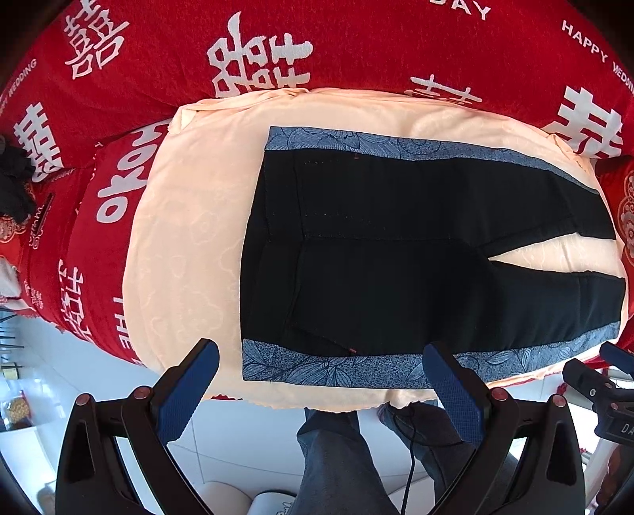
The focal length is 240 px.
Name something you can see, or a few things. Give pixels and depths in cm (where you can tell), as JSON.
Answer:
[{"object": "red cloth", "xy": [158, 52]}, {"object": "cream cushion", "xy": [186, 237], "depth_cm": 31.2}]

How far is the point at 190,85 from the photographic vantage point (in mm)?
312

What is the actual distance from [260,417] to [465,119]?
3.318 feet

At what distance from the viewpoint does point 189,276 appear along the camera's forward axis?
30.1 centimetres

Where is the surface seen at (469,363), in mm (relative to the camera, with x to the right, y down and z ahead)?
(200, 123, 262)

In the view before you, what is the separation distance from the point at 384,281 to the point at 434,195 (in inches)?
5.53

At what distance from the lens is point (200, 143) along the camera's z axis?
1.160 feet

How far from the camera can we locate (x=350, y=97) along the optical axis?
35.7 cm

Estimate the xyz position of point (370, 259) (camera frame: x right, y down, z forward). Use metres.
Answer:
(0.061, -0.013, 0.284)

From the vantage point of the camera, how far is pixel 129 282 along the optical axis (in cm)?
30.3

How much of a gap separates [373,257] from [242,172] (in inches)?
8.88

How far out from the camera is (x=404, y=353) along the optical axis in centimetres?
27.0

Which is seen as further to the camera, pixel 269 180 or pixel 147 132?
pixel 147 132

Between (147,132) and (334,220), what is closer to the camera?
(334,220)

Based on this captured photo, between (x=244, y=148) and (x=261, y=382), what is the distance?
346mm

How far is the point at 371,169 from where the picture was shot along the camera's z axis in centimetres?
30.9

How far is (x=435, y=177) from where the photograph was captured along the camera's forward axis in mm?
300
